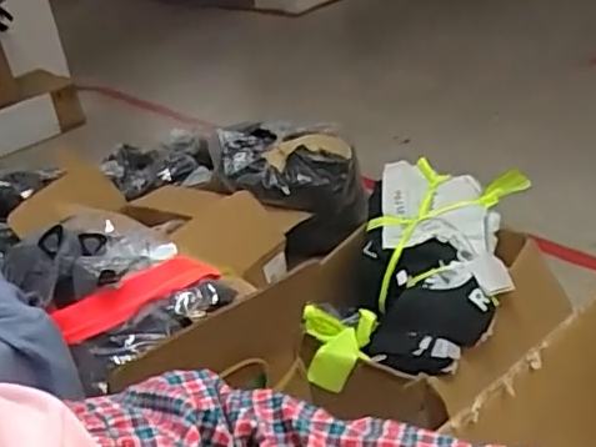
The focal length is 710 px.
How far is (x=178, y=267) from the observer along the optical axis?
104.0cm

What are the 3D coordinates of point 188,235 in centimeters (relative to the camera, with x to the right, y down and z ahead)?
(-26.6, 2.9, 170.0)

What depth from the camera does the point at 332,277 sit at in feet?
5.06

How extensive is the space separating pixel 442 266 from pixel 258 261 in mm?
465

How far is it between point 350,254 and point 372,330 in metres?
0.27

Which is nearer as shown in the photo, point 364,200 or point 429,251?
point 429,251

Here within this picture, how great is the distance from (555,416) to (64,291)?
0.69 metres

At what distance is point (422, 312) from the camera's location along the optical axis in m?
1.36

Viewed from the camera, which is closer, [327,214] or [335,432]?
[335,432]

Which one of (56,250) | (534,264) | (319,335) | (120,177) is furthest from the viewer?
(120,177)

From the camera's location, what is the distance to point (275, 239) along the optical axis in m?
1.70

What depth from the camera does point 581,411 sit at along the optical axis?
0.49 meters

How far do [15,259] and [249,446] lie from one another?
892mm

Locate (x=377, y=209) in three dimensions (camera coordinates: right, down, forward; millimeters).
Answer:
(189, -34, 1679)

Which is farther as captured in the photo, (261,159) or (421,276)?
(261,159)

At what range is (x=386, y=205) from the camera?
158.9 cm

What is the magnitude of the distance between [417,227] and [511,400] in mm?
1073

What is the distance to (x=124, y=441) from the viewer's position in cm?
26.4

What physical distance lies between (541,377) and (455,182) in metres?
1.16

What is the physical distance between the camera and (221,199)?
175.4 centimetres

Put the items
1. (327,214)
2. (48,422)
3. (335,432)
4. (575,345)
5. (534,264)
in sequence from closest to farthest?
(48,422) → (335,432) → (575,345) → (534,264) → (327,214)

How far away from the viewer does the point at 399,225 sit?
152.9 cm

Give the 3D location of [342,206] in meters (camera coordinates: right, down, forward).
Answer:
(0.114, -0.043, 1.804)
